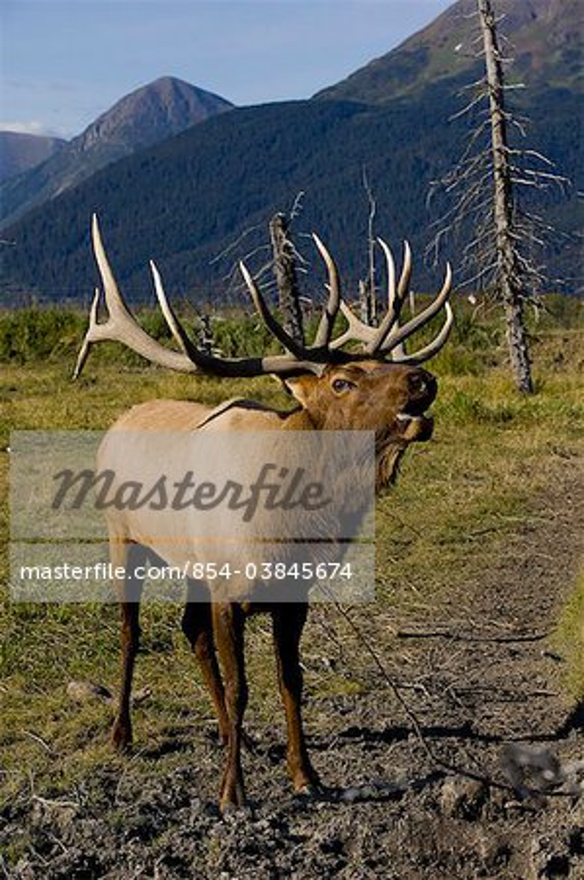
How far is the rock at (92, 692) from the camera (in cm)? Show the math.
Edge pixels: (66, 689), (112, 695)
True span: about 23.2 cm
Span in the image = sqrt((112 - 66)^2 + (695 - 689)^2) = 46 px
Focal length: about 1370 px
Distance from the camera = focal length * true span / span in the image = 1370 * 23.2 / 46 = 691.0 cm
